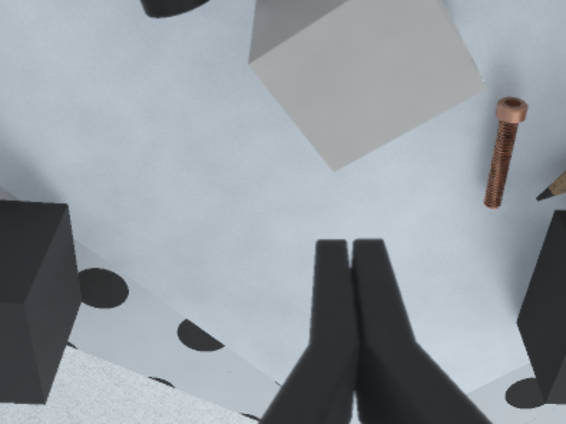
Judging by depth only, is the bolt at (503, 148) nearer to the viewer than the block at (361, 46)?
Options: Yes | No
No
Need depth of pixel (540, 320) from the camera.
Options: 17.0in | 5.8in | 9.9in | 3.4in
9.9in
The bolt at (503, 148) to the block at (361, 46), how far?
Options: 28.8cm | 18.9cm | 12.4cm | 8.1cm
8.1cm
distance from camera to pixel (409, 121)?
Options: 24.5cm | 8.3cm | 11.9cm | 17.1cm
17.1cm
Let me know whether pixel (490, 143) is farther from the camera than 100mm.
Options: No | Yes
Yes
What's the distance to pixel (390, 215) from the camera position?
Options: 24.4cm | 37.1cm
24.4cm
